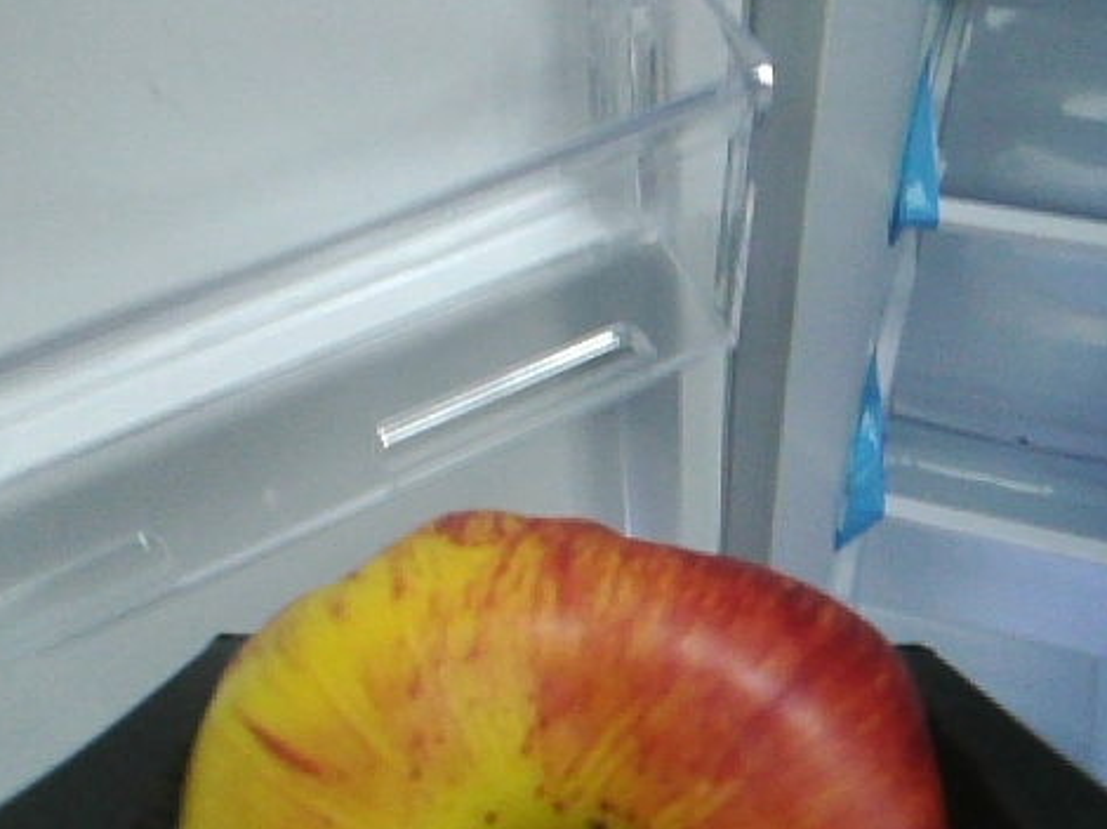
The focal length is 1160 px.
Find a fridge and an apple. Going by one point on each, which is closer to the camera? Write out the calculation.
Fridge: at (872, 253), depth ~ 62.4 cm
Apple: at (552, 776), depth ~ 9.9 cm
Comparison: 9.9 < 62.4
Closer to the camera: apple
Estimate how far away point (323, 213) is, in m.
0.33
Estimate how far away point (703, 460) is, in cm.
46.4
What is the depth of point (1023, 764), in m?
0.09
